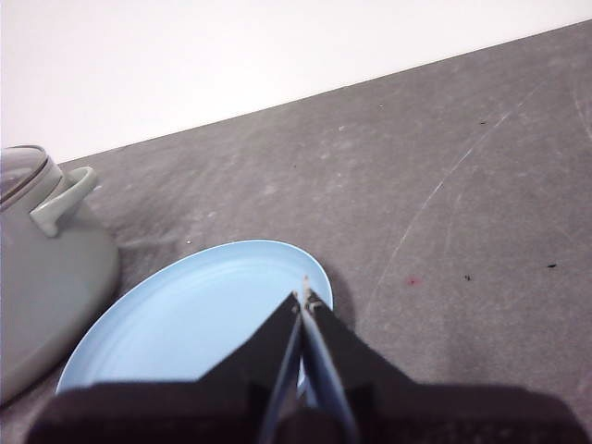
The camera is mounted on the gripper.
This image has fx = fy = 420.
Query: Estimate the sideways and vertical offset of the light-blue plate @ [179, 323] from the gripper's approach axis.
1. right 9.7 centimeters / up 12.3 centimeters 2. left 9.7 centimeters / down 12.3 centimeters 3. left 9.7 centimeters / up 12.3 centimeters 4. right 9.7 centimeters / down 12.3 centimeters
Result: 2
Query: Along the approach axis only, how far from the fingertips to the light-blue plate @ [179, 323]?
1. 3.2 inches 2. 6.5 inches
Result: 2
